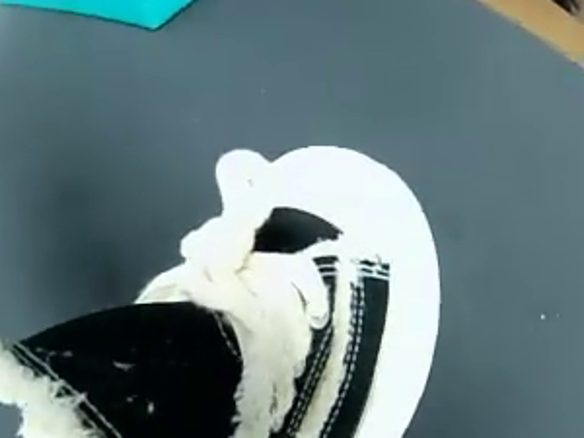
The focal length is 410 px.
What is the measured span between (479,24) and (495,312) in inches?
10.98

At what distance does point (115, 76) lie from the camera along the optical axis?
0.319 meters

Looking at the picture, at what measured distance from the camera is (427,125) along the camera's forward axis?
0.280 meters

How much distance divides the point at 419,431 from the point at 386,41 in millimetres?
292

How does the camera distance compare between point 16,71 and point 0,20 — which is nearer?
point 16,71

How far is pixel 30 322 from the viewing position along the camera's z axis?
232 millimetres

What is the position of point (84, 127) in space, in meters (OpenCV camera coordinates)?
(-0.161, -0.083, 0.297)

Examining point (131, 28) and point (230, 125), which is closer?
point (230, 125)

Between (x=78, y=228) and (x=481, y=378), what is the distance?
0.277 m

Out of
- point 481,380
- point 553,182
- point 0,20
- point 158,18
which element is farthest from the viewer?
point 0,20

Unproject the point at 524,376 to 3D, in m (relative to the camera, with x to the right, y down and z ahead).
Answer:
(0.144, 0.083, 0.206)

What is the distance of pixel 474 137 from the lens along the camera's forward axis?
0.277 m

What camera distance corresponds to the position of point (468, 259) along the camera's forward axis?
9.34 inches

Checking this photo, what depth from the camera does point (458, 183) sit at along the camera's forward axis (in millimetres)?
260

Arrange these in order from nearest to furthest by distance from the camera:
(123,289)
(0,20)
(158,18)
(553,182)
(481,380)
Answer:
(481,380)
(123,289)
(553,182)
(158,18)
(0,20)

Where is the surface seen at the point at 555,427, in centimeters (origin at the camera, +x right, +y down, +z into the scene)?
(17.0, 11.2, 19.1)

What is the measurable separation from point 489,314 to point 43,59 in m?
0.449

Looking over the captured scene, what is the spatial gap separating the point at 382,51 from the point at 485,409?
271mm

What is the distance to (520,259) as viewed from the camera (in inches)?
9.32

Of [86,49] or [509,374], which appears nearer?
[509,374]

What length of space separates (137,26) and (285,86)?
0.172 m

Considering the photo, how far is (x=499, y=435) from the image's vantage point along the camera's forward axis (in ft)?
0.632

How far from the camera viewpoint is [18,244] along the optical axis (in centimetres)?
25.8
